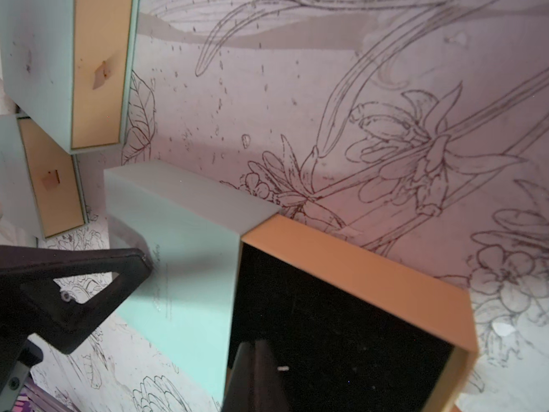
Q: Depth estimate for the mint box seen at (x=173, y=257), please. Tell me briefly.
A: Close to 0.132 m.
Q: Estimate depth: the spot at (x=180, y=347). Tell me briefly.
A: Roughly 0.149 m.
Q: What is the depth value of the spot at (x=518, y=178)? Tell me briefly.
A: It's 0.093 m away.
